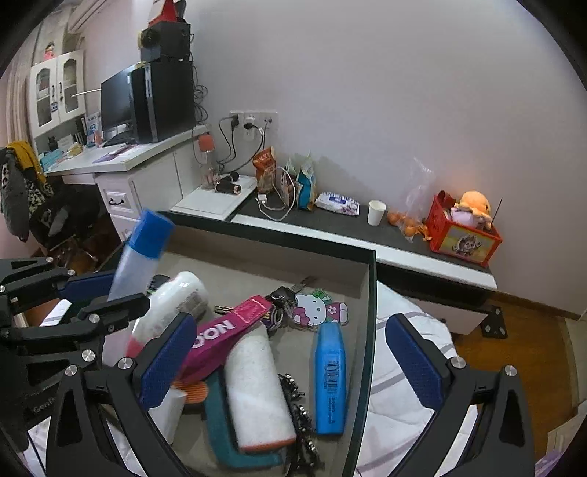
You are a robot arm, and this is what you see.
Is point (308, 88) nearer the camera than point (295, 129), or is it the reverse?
Point (308, 88)
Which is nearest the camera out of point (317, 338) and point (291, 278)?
Point (317, 338)
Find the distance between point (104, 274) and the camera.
12.1 centimeters
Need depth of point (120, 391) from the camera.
4.7 centimeters
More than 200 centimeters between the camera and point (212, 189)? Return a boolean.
False
